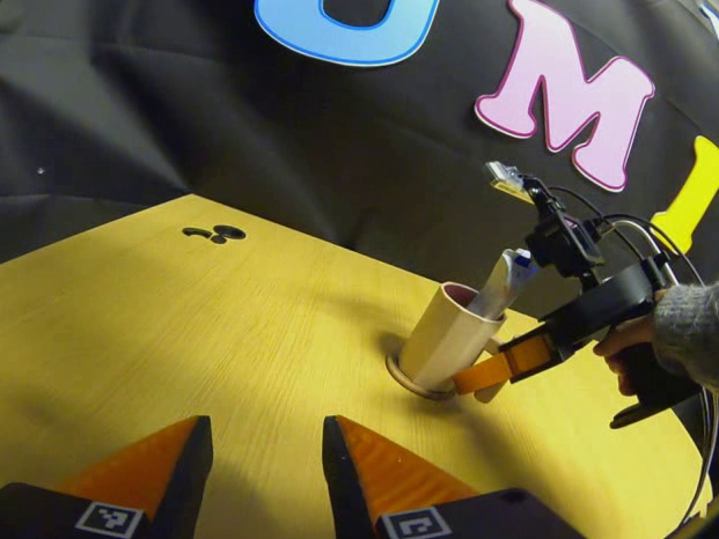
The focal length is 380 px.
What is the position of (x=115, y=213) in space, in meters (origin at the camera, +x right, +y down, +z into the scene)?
(-0.463, -0.125, 0.594)

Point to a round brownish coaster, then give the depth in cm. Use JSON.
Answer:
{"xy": [405, 381], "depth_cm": 36.2}

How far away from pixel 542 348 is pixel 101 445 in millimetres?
339

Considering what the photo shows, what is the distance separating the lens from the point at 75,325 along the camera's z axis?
0.241 metres

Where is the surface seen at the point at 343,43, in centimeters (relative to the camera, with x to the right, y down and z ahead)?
(-0.4, -40.0, 48.5)

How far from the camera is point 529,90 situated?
0.525 metres

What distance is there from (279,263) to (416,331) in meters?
0.239

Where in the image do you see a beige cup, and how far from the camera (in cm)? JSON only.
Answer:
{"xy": [445, 336], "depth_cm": 34.9}

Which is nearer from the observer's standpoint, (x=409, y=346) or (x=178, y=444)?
(x=178, y=444)

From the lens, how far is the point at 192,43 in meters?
0.467

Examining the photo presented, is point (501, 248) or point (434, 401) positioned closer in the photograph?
point (434, 401)

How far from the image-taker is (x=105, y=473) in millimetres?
79

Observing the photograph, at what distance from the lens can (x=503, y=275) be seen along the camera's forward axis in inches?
12.67

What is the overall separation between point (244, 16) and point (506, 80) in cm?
44.8

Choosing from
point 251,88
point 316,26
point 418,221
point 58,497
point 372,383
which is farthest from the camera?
point 418,221

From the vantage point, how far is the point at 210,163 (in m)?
0.603

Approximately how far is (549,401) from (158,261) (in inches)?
21.44

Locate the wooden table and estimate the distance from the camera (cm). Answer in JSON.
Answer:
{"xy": [93, 341], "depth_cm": 23.7}

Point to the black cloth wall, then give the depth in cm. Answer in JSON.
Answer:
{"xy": [93, 100], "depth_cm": 45.7}

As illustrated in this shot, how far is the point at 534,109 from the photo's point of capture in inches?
21.34

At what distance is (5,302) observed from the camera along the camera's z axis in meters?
0.214
